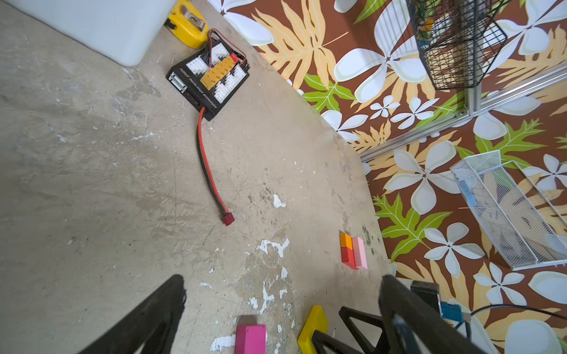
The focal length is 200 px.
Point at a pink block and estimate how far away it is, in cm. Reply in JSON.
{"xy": [251, 334], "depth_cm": 19.8}
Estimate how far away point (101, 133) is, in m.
0.171
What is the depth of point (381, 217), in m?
0.785
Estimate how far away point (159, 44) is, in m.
0.247
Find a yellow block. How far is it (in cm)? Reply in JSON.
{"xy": [316, 322], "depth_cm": 28.0}
